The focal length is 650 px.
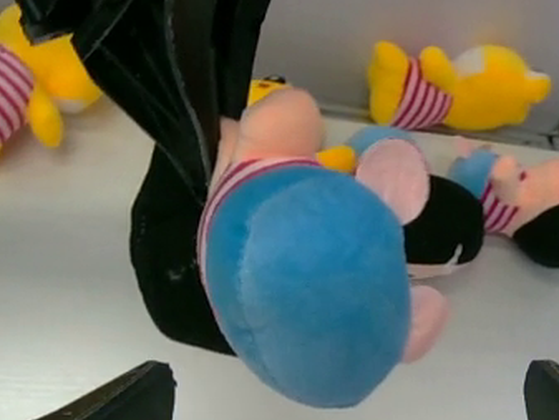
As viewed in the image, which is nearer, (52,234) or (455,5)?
(52,234)

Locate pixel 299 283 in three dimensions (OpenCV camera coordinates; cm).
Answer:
(0.6, 2.2, 19.7)

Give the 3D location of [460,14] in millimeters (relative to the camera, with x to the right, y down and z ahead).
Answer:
(194, -209, 704)

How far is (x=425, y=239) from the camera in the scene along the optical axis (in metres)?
0.549

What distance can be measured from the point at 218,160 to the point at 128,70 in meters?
0.050

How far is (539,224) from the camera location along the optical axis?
59.6 centimetres

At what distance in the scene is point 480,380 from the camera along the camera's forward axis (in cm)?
55.8

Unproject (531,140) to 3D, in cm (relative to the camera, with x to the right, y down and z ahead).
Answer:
(31.2, -8.8, 78.9)

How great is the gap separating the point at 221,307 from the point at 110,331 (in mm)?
341

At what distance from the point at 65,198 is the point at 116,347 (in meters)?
0.151

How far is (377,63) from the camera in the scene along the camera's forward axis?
2.331 feet

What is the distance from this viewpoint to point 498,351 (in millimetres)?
579

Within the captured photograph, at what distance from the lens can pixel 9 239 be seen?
1.852ft

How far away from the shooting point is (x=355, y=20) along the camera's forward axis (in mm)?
712

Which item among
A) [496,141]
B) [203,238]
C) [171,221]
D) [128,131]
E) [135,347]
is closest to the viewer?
[203,238]

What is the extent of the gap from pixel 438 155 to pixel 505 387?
27.5 cm

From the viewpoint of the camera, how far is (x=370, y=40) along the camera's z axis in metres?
0.732

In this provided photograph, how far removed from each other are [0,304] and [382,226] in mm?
410

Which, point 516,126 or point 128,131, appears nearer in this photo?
point 128,131

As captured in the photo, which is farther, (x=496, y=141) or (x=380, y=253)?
(x=496, y=141)

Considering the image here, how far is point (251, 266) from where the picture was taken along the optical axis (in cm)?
20.1

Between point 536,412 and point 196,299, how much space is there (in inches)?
7.12

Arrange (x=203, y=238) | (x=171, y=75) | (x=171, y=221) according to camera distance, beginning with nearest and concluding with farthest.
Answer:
1. (x=203, y=238)
2. (x=171, y=75)
3. (x=171, y=221)
